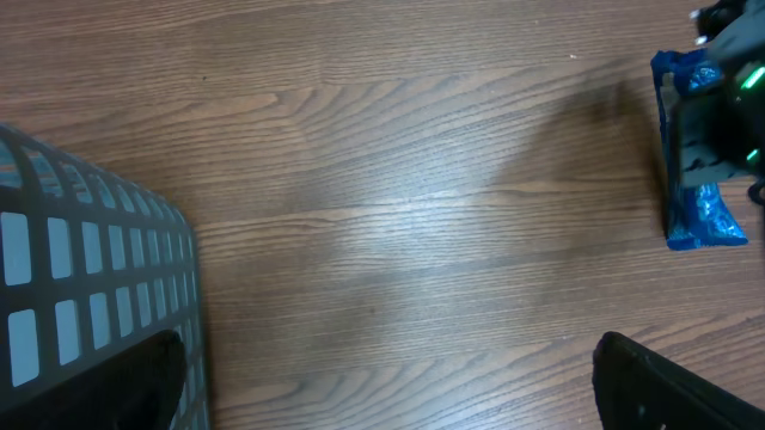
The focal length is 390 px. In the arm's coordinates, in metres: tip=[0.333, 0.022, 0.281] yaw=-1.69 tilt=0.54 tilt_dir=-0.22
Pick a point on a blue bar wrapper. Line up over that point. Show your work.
Blue bar wrapper: at (702, 226)
Spot straight below the gripper: (364, 273)
Gap right in the picture ≈ 0.312 m
Gap up in the picture ≈ 0.049 m
Picture right, in the arm's axes = (cos(yaw), sin(yaw)) = (cos(-1.69), sin(-1.69)) = (-0.119, -0.993)
Picture up, in the arm's axes = (-sin(yaw), cos(yaw)) = (0.993, -0.119)
Move = gap right · picture right + gap up · picture up = 0.312 · (-0.119, -0.993) + 0.049 · (0.993, -0.119) = (0.012, -0.316) m
Target = tip + move = (0.333, 0.022) + (0.012, -0.316) = (0.345, -0.294) m
Distance to move = √(0.012² + (-0.316)²) = 0.316 m
Lined up before moving (within 0.02 m)? 0.316 ≥ 0.02, so no
